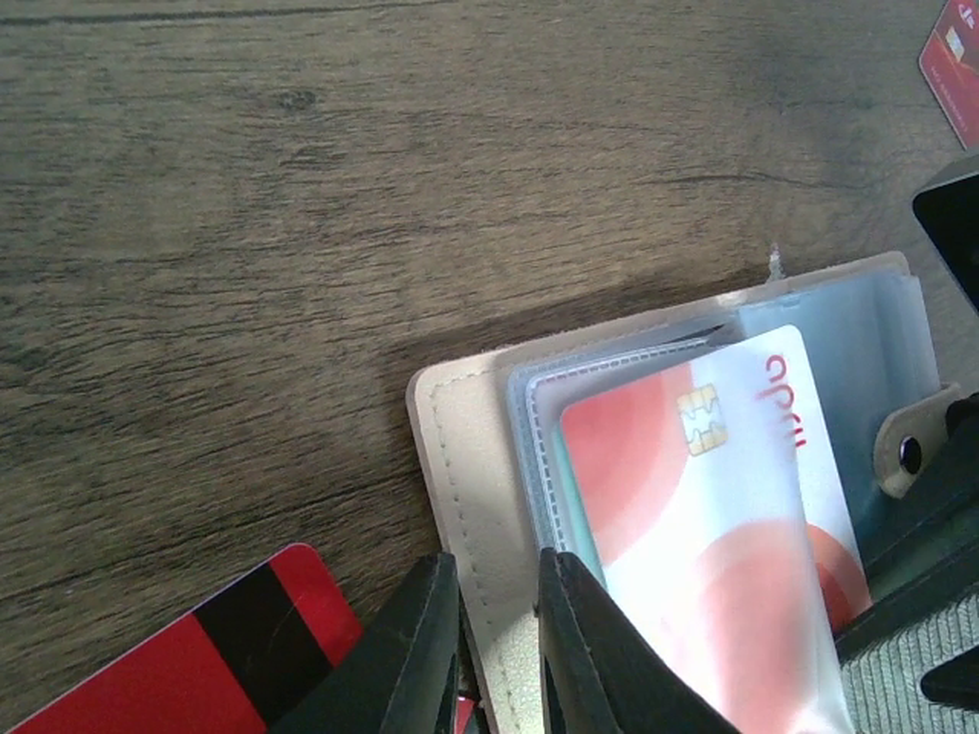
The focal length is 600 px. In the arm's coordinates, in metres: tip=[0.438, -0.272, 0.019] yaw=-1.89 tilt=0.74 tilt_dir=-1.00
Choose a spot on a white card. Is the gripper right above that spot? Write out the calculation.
White card: pixel (719, 506)
Spot straight below the gripper: (491, 587)
Offset right in the picture ≈ 0.041 m
Offset up in the picture ≈ 0.011 m
Picture right, in the arm's axes = (cos(yaw), sin(yaw)) = (cos(-1.89), sin(-1.89)) = (-0.314, -0.949)
Picture up, in the arm's axes = (-sin(yaw), cos(yaw)) = (0.949, -0.314)
Move = offset right × picture right + offset up × picture up = 0.041 × (-0.314, -0.949) + 0.011 × (0.949, -0.314) = (-0.002, -0.042) m
Target = tip + move = (0.438, -0.272) + (-0.002, -0.042) = (0.436, -0.314) m
Length of the move = √((-0.002)² + (-0.042)²) = 0.042 m
Lined up (within 0.02 m)? 0.042 ≥ 0.02, so no
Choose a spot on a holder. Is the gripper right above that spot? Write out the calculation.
Holder: pixel (461, 444)
Spot straight below the gripper: (491, 587)
Offset right in the picture ≈ -0.005 m
Offset up in the picture ≈ 0.022 m
Picture right, in the arm's axes = (cos(yaw), sin(yaw)) = (cos(-1.89), sin(-1.89)) = (-0.314, -0.949)
Picture up, in the arm's axes = (-sin(yaw), cos(yaw)) = (0.949, -0.314)
Move = offset right × picture right + offset up × picture up = -0.005 × (-0.314, -0.949) + 0.022 × (0.949, -0.314) = (0.022, -0.002) m
Target = tip + move = (0.438, -0.272) + (0.022, -0.002) = (0.460, -0.274) m
Length of the move = √(0.022² + (-0.002)²) = 0.022 m
Lined up (within 0.02 m)? 0.022 ≥ 0.02, so no
